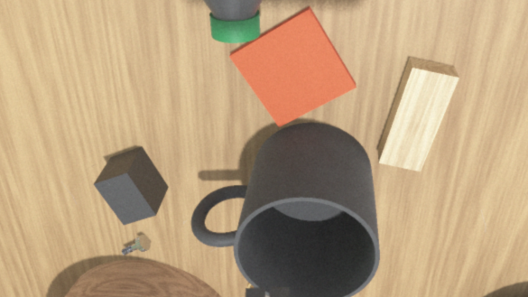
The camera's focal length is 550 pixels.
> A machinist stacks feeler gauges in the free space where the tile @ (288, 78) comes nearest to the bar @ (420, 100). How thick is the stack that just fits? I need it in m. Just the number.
0.029
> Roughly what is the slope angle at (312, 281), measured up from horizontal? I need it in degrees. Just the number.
90
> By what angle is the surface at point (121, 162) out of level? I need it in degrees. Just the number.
90
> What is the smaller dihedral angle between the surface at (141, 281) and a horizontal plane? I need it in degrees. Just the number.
84
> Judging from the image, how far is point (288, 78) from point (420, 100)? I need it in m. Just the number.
0.089
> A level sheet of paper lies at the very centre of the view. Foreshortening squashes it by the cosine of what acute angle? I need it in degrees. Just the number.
33
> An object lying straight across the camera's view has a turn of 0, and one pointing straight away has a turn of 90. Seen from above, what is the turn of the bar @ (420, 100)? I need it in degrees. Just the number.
80
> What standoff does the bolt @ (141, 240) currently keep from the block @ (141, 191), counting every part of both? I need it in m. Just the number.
0.038
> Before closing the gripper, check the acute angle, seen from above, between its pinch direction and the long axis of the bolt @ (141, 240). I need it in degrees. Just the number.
32
